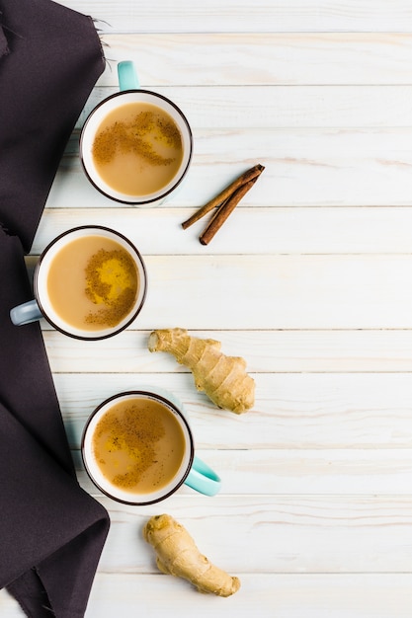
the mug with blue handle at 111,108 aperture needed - 84 millimetres
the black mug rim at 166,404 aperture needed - 85 millimetres
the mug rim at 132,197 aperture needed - 85 millimetres
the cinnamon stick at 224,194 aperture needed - 7 millimetres
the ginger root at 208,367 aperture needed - 39 millimetres
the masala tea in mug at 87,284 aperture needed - 85 millimetres
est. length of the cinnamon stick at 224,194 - 78 millimetres
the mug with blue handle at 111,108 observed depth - 758 millimetres
